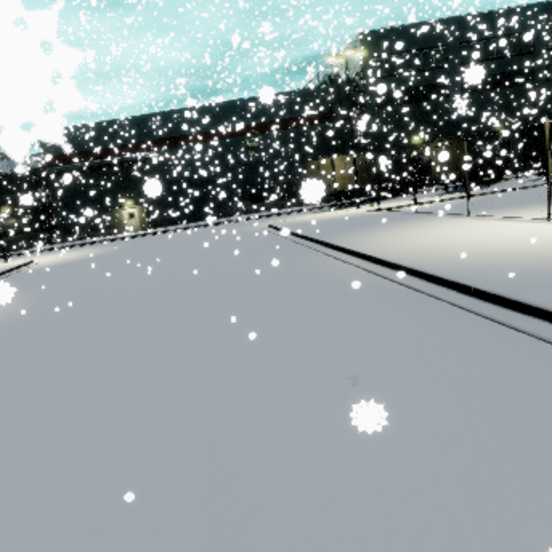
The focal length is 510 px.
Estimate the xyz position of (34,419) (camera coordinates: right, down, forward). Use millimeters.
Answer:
(-3142, 1864, 6151)

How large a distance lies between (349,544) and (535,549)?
44.3 inches

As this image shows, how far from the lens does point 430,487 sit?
4.20 metres

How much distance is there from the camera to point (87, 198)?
49.2m

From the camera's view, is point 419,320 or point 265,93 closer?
point 265,93

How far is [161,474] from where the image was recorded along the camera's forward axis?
4.62 metres

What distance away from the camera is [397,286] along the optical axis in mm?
11713

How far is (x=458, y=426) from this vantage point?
204 inches

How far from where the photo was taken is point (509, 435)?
4.92 m

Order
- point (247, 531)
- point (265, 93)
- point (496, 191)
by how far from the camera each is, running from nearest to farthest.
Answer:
1. point (247, 531)
2. point (265, 93)
3. point (496, 191)

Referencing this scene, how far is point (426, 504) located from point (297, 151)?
5010 cm

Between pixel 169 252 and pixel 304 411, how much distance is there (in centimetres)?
2155

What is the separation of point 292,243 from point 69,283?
31.7 ft

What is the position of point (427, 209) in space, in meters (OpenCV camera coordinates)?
(7.67, -3.45, 29.19)

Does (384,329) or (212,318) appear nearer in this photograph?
(384,329)

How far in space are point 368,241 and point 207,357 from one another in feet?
35.6

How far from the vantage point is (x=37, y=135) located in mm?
403

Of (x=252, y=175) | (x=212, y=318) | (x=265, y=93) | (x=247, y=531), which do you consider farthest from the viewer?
(x=252, y=175)

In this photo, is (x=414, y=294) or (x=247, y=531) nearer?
(x=247, y=531)

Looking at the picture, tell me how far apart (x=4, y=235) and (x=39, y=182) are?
6572mm

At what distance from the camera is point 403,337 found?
8082 millimetres

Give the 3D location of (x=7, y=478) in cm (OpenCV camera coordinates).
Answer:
(-271, 205, 470)

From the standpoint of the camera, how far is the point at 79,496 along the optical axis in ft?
14.2
